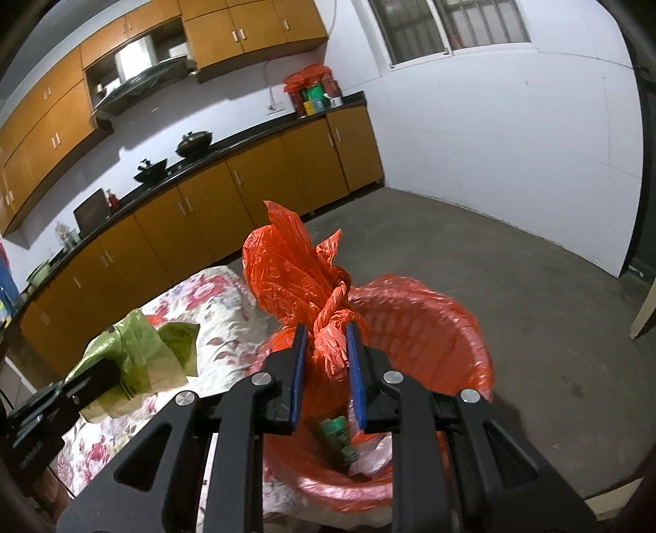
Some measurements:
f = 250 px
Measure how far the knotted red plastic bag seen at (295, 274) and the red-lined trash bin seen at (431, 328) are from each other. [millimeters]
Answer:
244 mm
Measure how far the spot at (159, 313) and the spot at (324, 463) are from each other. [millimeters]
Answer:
472 mm
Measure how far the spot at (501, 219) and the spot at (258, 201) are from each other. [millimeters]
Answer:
1582 mm
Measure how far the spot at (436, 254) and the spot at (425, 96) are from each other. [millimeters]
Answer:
971 mm
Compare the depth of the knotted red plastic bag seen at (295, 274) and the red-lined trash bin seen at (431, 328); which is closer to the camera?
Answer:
the knotted red plastic bag
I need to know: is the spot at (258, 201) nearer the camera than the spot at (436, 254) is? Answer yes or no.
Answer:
no
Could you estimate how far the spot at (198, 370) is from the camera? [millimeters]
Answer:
315 mm
